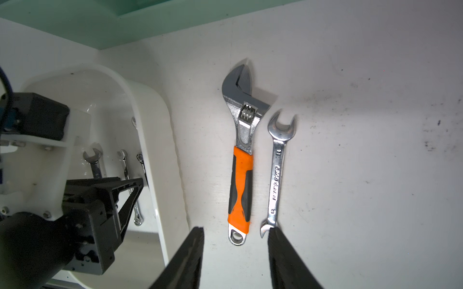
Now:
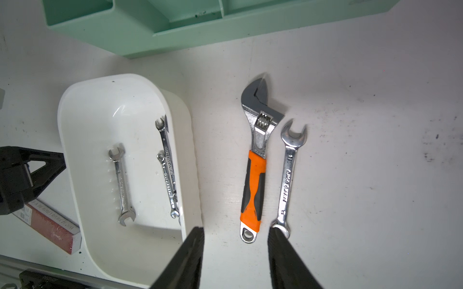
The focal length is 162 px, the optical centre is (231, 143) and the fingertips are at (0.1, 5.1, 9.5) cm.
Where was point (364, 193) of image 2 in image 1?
[359, 188]
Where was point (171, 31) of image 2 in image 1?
[137, 13]
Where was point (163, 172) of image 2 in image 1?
[144, 173]
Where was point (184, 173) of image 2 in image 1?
[160, 173]
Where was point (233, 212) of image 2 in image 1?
[220, 213]
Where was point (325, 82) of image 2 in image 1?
[314, 67]
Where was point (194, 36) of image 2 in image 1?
[165, 17]
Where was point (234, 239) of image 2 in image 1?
[224, 241]
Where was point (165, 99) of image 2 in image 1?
[132, 92]
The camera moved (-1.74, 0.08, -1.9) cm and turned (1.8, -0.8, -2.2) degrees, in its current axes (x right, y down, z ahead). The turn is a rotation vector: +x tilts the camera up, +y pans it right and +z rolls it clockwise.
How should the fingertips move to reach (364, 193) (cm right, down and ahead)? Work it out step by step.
In image 1: (359, 188)
Lens distortion: small
Without the rotation = (359, 188) rotated by (-1.8, 0.8, 2.2) degrees = (362, 199)
Parallax in y = 199 - 193 = 6 px, too small to triangulate
Depth by eye ~ 18.8 cm
Right of the camera ~ 15.3 cm
Down from the camera ~ 5.4 cm
From the fingertips = (right, down, depth) - fingertips = (15.3, 5.4, 18.8) - (0.1, 5.1, 9.5) = (15.2, 0.3, 9.3) cm
Would closing now pinch that exact spot? no
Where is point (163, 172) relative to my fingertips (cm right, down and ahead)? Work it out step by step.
In image 1: (144, 173)
Lens distortion: small
Without the rotation = (144, 173) rotated by (-1.8, 0.8, 2.2) degrees = (145, 175)
Parallax in x = 145 - 163 = -18 px
Pixels from centre = 145 - 231 = -86 px
Depth = (focal length * move right - pixels from centre * move ahead) / parallax = (162 * (-1.74) - (-86) * (-1.9)) / (-18) = (-281.88 - 163.4) / (-18) = -445.28 / (-18) = 24.7 cm
Right of the camera ~ -10.5 cm
Down from the camera ~ 4.1 cm
From the fingertips = (right, down, depth) - fingertips = (-10.5, 4.1, 24.7) - (0.1, 5.1, 9.5) = (-10.6, -1.0, 15.2) cm
Would closing now pinch that exact spot? no
